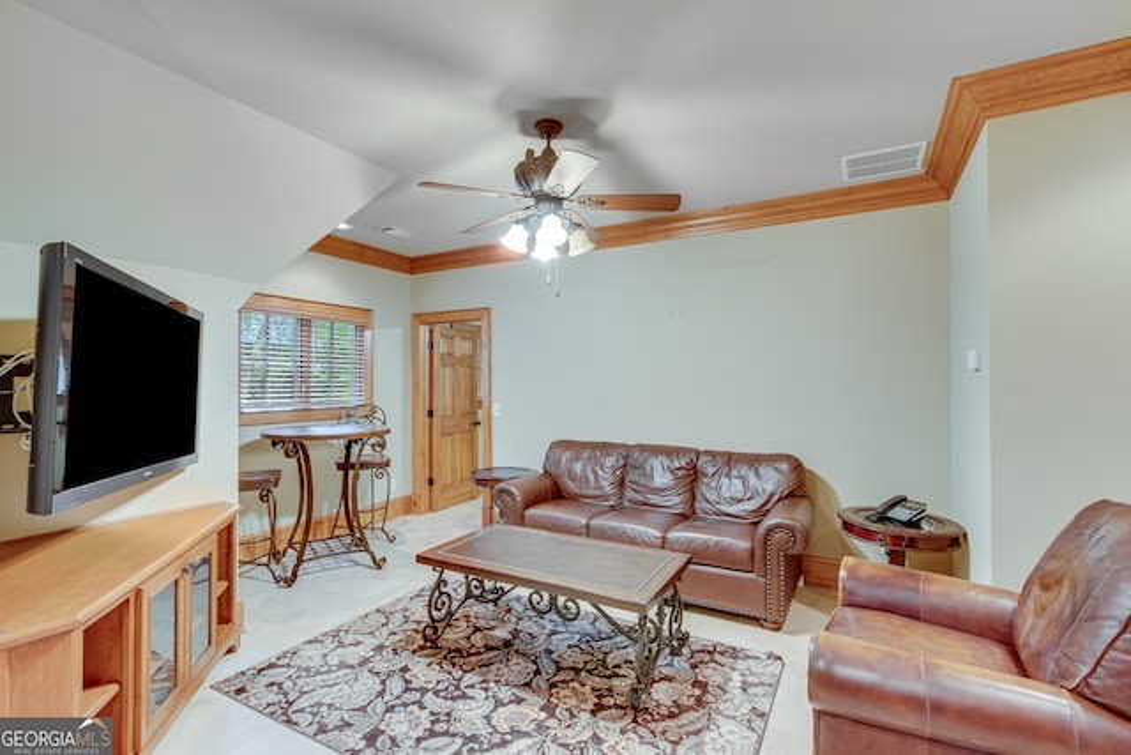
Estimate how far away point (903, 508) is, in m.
2.931
